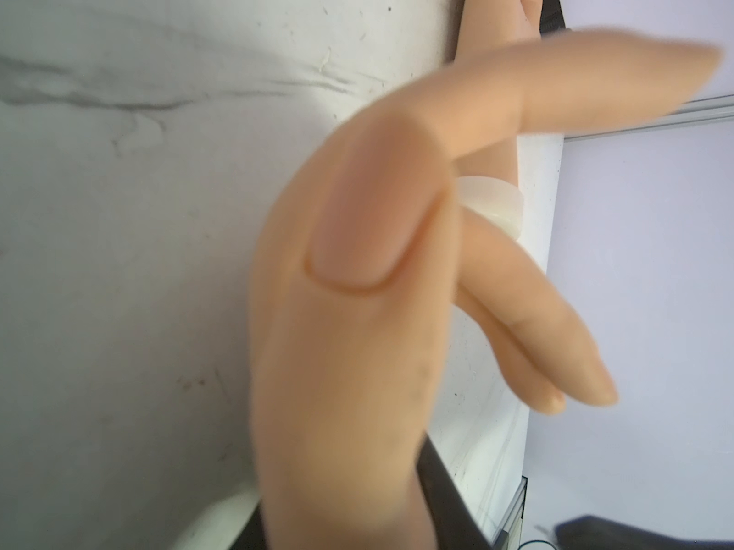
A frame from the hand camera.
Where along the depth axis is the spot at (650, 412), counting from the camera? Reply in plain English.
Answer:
It's about 57.6 centimeters away.
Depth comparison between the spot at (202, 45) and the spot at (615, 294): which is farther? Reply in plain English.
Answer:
The spot at (615, 294) is the farther one.
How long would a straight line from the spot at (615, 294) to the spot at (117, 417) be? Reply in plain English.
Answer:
They're about 79.1 centimeters apart.
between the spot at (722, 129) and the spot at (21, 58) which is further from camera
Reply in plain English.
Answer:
The spot at (722, 129).
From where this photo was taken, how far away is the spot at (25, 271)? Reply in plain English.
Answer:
5.4 centimeters from the camera.
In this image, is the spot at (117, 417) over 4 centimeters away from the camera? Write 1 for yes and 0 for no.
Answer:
1
